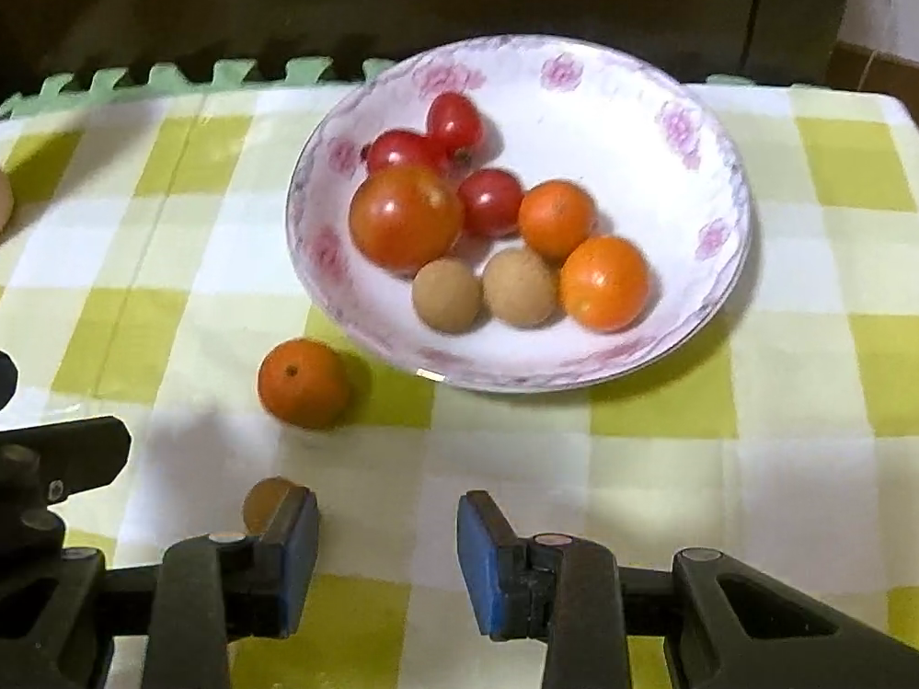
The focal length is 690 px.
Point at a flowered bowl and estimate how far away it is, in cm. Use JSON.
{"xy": [580, 113], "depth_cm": 29.9}
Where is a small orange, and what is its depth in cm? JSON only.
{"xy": [605, 275], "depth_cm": 22.8}
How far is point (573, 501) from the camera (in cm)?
22.6
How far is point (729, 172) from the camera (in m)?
0.24
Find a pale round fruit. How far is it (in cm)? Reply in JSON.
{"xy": [518, 283], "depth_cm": 24.0}
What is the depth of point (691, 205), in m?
0.26
